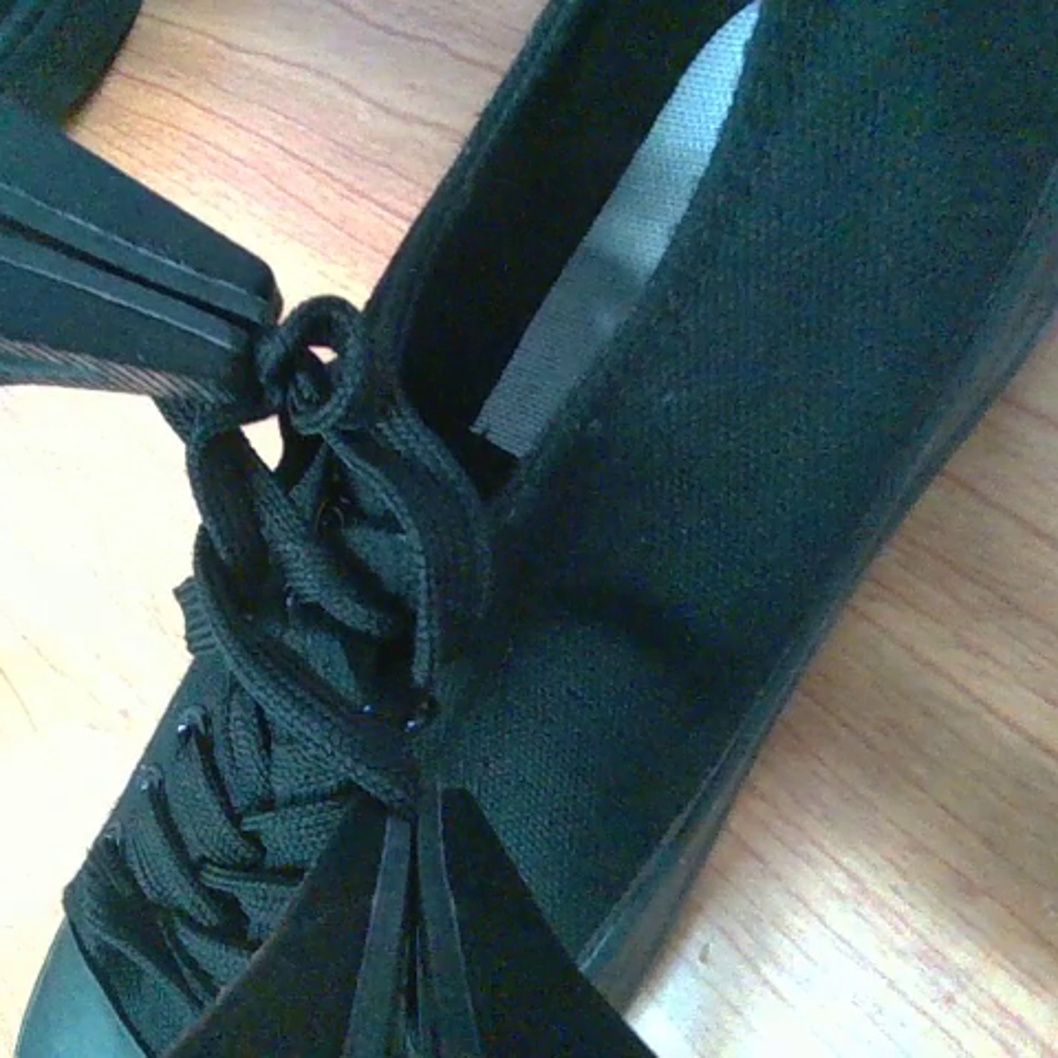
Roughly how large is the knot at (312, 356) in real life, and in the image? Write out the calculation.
True size ~ 1.3 cm
Edge pixels: (296, 306), (337, 428)
Size in the image = sqrt((337 - 296)**2 + (428 - 306)**2) = 129 px
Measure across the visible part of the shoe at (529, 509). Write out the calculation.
True size ~ 7.5 cm
Edge pixels: (263, 344), (796, 675)
Size in the image = sqrt((796 - 263)**2 + (675 - 344)**2) = 627 px
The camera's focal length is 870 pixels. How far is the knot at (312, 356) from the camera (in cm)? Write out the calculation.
Depth = focal length * true size / size in the image = 870 * 1.3 / 129 = 8.8 cm
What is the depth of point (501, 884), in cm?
6.8
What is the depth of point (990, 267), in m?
0.090
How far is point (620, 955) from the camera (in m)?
0.116
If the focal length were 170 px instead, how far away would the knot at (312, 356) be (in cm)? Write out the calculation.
Depth = focal length * true size / size in the image = 170 * 1.3 / 129 = 1.7 cm
